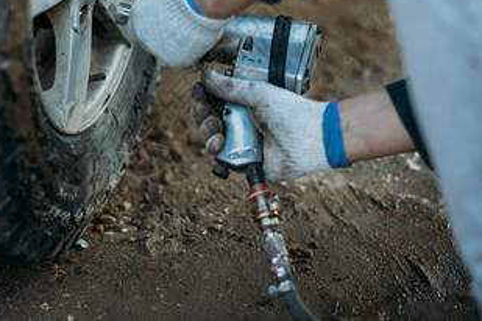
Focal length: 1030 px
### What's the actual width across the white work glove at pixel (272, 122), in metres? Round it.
About 0.10 metres

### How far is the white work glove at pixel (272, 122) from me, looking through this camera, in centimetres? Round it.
About 122 centimetres

